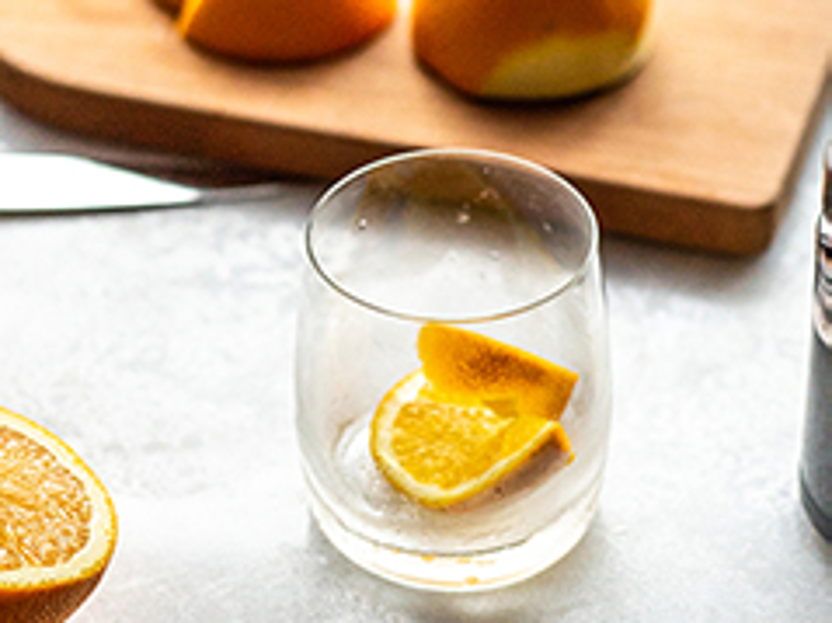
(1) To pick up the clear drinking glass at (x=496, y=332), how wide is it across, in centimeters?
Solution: 7.8cm.
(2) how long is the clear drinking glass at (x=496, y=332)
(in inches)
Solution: 4.4in.
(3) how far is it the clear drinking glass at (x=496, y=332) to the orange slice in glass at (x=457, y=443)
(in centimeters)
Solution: 4.4cm.
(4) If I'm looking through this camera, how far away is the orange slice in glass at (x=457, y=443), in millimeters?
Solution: 666mm.
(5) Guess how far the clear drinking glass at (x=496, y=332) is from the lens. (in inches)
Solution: 27.6in.
